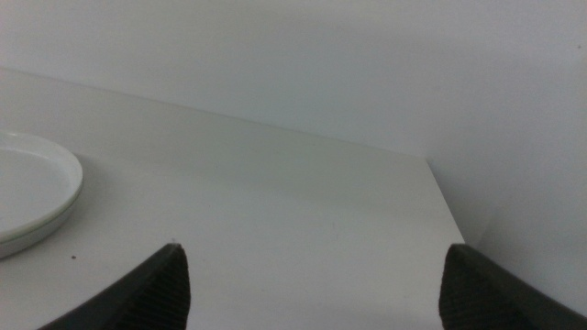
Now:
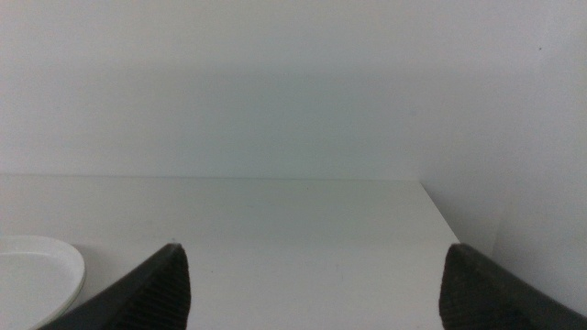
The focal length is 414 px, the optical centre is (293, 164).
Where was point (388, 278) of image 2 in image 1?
[382, 244]
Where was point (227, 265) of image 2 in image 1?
[225, 202]
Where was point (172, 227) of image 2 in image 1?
[174, 156]
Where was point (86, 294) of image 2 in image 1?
[81, 204]
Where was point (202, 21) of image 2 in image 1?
out of view
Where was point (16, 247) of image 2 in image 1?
[14, 145]
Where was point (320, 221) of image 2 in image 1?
[323, 178]
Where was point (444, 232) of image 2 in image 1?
[443, 213]
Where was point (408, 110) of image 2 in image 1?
[432, 84]
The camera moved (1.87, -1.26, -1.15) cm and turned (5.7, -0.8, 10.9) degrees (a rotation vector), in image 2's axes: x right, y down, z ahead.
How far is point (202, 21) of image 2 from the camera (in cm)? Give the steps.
In image 1: out of view, so can't triangulate
Estimated depth: about 58.4 cm
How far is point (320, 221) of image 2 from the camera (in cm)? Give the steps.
In image 1: (323, 178)
Lens distortion: small
Without the rotation = (323, 178) rotated by (-5.7, 0.8, -10.9) degrees = (335, 213)
Shift in x = 335 - 320 = 15 px
Pixels from centre = 335 - 293 = 42 px
Depth = (focal length * move right - pixels from centre * move ahead) / shift = (414 * 1.87 - 42 * (-1.15)) / 15 = (774.18 - (-48.3)) / 15 = 822.48 / 15 = 54.8 cm
